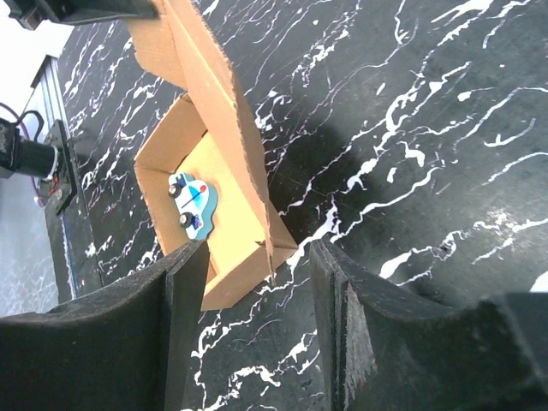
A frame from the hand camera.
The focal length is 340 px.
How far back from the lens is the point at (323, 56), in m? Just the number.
0.294

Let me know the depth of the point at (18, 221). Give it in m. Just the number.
0.707

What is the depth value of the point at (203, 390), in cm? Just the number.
31.5

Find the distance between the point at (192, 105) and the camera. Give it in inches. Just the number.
13.3

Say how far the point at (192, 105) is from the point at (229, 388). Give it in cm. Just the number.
26.9

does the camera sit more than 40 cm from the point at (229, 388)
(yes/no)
No.

